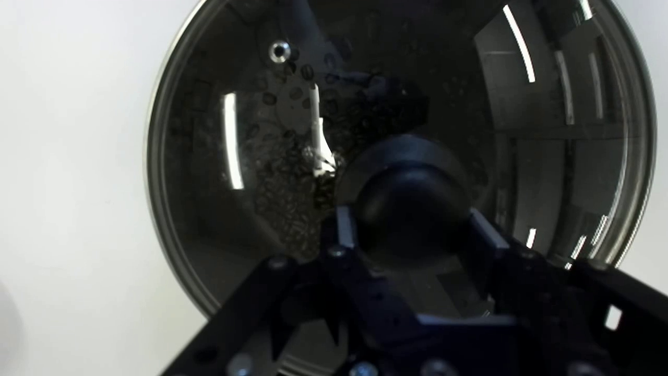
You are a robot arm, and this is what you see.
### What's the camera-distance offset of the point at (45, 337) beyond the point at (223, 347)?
27.2 cm

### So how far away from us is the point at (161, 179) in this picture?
20.5 cm

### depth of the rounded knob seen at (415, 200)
15.0 cm

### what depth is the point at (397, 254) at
15.6 cm

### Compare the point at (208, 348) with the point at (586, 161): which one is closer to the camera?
The point at (208, 348)

